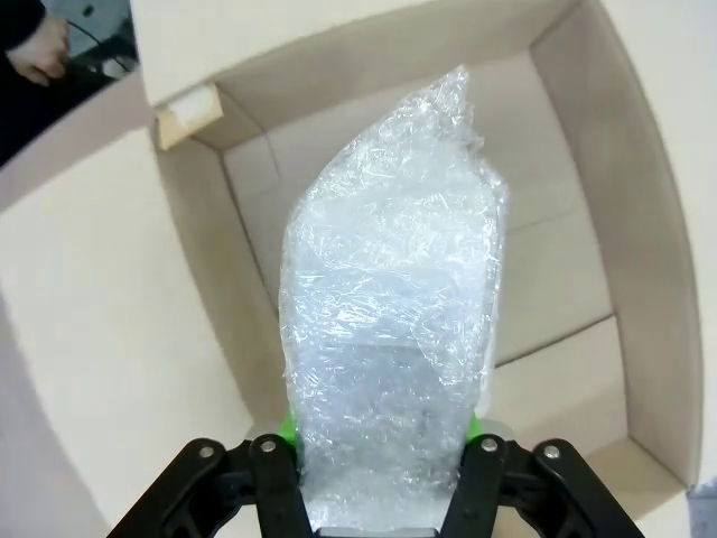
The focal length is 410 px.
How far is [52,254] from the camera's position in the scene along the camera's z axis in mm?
167

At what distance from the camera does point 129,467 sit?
0.582 ft

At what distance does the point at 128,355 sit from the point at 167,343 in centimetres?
2.3

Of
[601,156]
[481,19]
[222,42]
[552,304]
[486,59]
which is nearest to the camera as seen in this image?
[222,42]

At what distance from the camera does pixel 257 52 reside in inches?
6.55

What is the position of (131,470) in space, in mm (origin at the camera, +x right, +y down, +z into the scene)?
(-122, 103, 178)

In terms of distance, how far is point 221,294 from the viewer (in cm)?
20.3

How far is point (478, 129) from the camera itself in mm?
269

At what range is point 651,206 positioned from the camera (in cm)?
19.9

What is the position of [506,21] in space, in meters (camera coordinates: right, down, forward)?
(0.091, -0.158, 0.204)

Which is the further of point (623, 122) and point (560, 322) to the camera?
point (560, 322)

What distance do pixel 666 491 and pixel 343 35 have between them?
0.379 m

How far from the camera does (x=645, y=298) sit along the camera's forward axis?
235 mm

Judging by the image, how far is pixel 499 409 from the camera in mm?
292

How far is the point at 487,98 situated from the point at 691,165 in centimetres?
15.2

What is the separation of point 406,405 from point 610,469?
0.985 ft

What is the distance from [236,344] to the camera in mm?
199

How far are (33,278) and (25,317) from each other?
2.3cm

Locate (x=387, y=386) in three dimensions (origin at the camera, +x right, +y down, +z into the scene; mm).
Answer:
(7, 27, 98)

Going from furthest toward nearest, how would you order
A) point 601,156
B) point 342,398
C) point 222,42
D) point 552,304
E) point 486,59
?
point 552,304, point 486,59, point 601,156, point 222,42, point 342,398

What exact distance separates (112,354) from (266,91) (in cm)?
16.2

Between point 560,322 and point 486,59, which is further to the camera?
point 560,322

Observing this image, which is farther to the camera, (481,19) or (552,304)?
(552,304)
